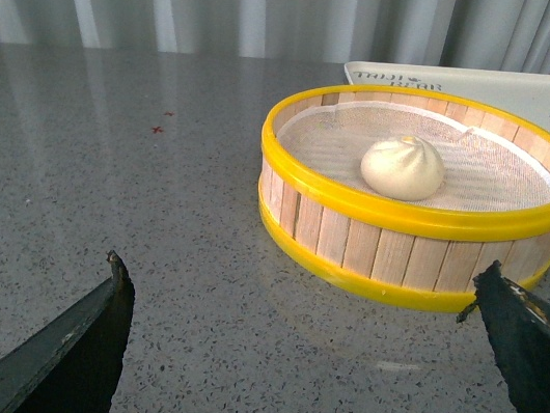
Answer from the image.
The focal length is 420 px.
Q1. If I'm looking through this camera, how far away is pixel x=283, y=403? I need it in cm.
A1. Roughly 19.1 centimeters.

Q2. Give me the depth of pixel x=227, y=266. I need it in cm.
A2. Roughly 26.7 centimeters.

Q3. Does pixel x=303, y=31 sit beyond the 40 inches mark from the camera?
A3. No.

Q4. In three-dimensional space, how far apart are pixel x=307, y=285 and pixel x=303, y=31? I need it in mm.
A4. Roughly 590 millimeters.

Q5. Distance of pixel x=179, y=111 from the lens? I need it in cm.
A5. Roughly 49.2 centimeters.

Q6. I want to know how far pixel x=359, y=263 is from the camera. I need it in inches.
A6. Roughly 9.5 inches.

